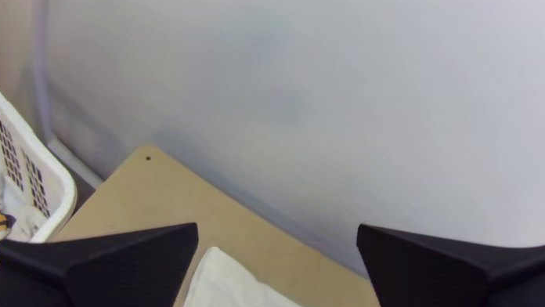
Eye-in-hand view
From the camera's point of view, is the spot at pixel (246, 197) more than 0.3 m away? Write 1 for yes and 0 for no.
1
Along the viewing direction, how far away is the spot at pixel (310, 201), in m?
approx. 0.434 m
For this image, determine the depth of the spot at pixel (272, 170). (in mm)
approx. 421 mm
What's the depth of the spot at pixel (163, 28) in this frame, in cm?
approx. 32.9 cm
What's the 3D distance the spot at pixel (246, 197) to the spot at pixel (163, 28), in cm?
approx. 31.2 cm
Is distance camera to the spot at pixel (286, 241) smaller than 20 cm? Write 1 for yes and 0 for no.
0
